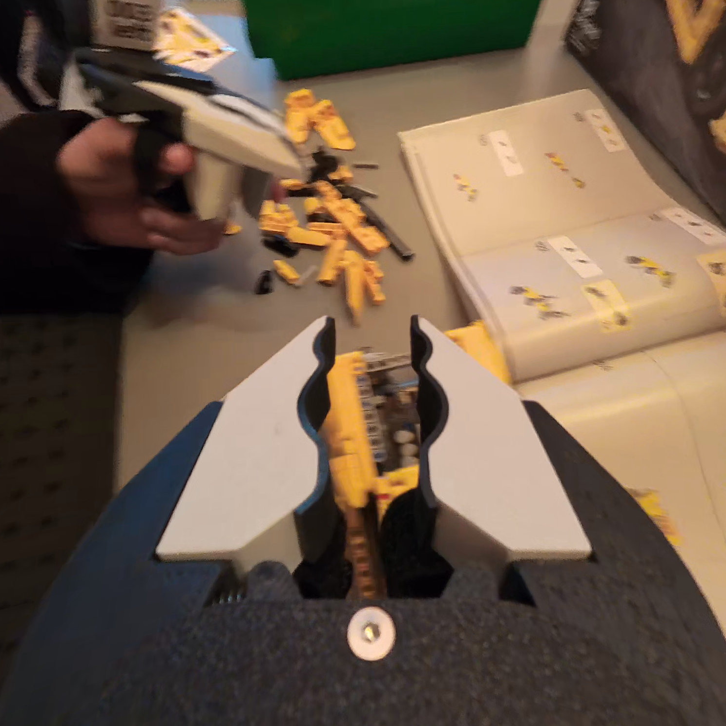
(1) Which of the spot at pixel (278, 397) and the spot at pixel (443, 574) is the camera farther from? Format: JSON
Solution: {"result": "spot at pixel (443, 574)"}
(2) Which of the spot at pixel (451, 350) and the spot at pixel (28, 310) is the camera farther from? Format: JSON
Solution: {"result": "spot at pixel (28, 310)"}
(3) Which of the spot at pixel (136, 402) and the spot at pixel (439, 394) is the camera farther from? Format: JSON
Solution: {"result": "spot at pixel (136, 402)"}
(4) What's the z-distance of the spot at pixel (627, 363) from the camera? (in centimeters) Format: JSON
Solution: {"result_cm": 25.8}
